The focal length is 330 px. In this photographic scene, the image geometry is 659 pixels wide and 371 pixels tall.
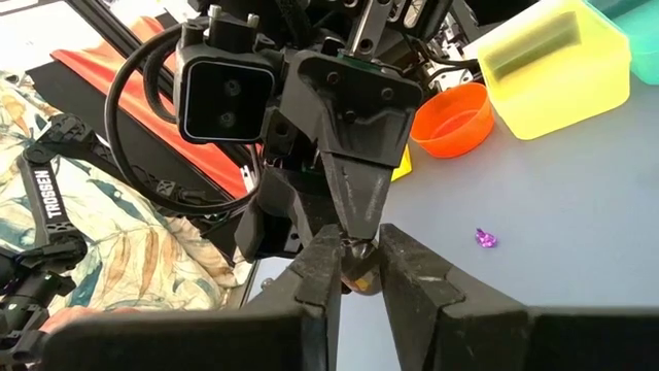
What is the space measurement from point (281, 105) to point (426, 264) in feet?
0.327

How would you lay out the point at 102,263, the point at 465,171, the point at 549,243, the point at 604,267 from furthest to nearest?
1. the point at 102,263
2. the point at 465,171
3. the point at 549,243
4. the point at 604,267

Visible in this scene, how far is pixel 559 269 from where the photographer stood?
27.7cm

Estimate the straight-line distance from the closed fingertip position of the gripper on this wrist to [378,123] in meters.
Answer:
0.058

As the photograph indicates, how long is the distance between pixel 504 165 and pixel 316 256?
384 millimetres

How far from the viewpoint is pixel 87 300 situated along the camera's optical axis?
5.744 feet

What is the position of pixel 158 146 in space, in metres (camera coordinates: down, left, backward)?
(-0.251, 1.158, -2.302)

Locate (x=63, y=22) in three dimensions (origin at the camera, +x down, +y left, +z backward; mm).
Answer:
(-1067, 1746, -2208)

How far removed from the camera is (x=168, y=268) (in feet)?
6.977

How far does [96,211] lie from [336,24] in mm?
2106

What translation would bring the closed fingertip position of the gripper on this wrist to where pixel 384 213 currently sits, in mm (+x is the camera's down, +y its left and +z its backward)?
(25, -72, -373)

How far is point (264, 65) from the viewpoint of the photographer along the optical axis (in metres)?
0.166

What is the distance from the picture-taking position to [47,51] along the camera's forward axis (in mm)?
2002

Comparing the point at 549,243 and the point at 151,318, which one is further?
the point at 549,243

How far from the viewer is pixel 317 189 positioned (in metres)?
0.169

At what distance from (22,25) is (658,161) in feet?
9.419

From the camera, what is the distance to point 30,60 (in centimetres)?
186.2

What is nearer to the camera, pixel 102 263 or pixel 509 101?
pixel 509 101

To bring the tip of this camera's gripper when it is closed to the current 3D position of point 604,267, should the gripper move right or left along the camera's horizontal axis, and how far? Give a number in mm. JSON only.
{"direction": "right", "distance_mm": 204}

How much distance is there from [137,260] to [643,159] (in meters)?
2.218

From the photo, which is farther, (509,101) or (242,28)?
(509,101)

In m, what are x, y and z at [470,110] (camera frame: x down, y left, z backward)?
(-0.108, -0.214, -0.501)

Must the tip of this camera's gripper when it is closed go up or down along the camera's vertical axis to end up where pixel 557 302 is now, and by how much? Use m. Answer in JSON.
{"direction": "down", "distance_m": 0.075}

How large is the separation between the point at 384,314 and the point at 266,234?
0.722 feet

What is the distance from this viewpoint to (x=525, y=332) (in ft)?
0.122

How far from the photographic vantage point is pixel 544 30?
1.509 feet

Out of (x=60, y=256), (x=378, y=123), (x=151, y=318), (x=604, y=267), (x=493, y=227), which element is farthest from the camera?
(x=60, y=256)
